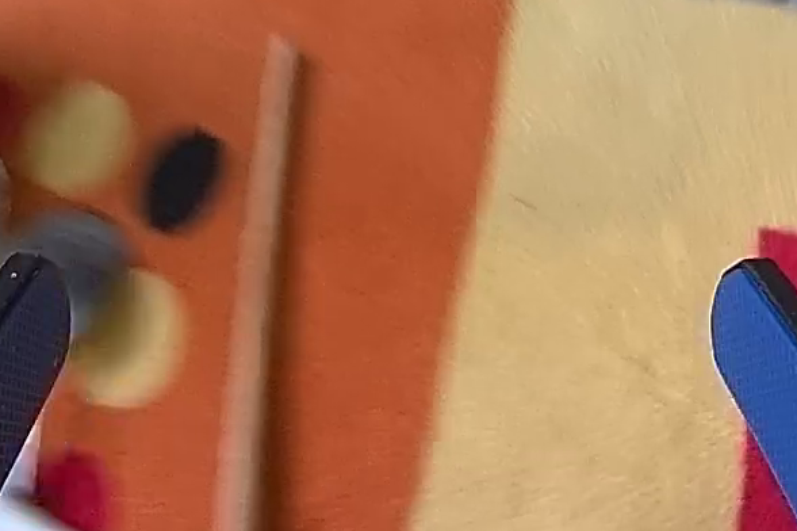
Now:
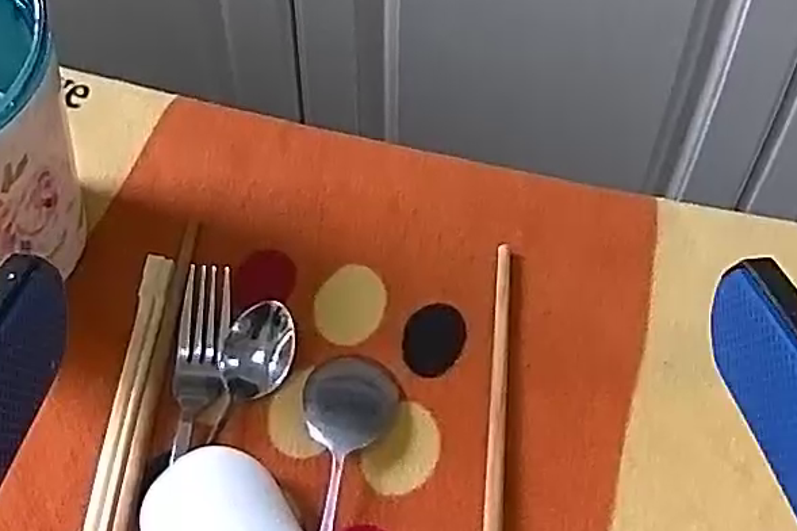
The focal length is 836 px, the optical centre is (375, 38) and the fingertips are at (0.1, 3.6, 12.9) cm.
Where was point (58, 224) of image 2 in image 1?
out of view
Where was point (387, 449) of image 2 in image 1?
[110, 339]
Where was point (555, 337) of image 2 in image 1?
[351, 165]
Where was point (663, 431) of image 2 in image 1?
[517, 305]
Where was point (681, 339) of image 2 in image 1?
[545, 162]
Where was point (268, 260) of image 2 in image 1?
out of view
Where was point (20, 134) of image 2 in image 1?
out of view
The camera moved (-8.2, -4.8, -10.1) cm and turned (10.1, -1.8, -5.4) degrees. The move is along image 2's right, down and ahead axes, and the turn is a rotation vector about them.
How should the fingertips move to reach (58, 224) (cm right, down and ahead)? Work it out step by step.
In image 1: out of view, so can't triangulate
Depth by eye ≈ 34.1 cm
Right of the camera ≈ -13.9 cm
Down from the camera ≈ 8.1 cm
From the fingertips = (right, down, depth) − fingertips = (-13.9, 8.1, 34.1) − (0.1, 3.6, 12.9) = (-14.0, 4.5, 21.2) cm
Between the fingers? no
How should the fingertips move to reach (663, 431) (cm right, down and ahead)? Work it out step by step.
In image 1: (517, 305)
Lens distortion: too large to triangulate
Depth by eye ≈ 30.1 cm
Right of the camera ≈ 11.8 cm
Down from the camera ≈ 16.1 cm
From the fingertips = (right, down, depth) − fingertips = (11.8, 16.1, 30.1) − (0.1, 3.6, 12.9) = (11.7, 12.5, 17.2) cm
Between the fingers? no
